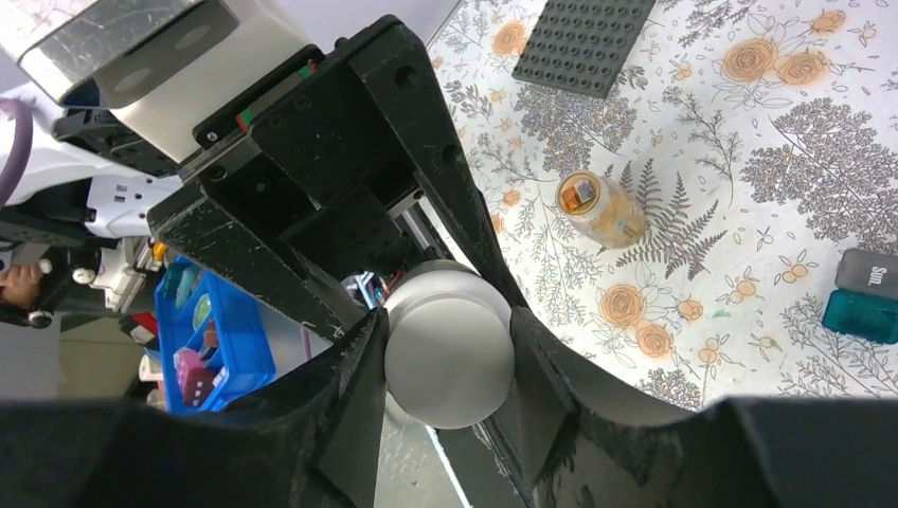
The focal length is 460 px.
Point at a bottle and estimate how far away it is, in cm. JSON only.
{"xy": [603, 212], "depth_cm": 35.8}
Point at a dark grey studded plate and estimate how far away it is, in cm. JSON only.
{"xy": [581, 41], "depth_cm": 49.2}
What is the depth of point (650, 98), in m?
0.439
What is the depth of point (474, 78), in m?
0.593
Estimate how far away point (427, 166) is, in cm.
16.1
